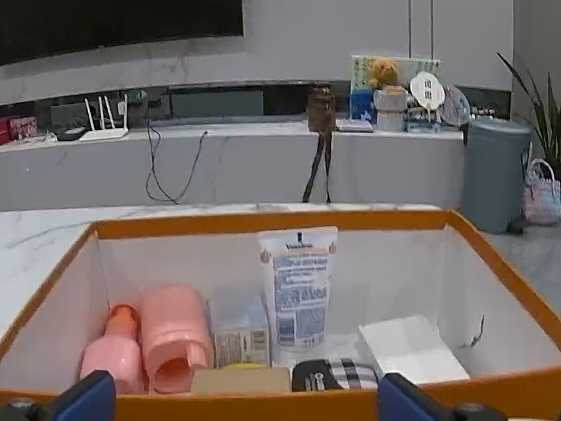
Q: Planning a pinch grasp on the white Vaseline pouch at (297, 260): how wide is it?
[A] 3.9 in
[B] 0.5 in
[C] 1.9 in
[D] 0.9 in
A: [C] 1.9 in
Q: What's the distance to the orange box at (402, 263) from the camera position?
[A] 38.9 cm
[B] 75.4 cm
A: [A] 38.9 cm
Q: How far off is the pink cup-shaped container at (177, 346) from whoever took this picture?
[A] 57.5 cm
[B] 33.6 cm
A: [B] 33.6 cm
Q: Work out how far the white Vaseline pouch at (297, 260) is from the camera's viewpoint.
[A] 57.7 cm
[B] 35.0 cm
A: [B] 35.0 cm
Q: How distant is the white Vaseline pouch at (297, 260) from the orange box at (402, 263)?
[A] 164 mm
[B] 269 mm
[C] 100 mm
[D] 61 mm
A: [C] 100 mm
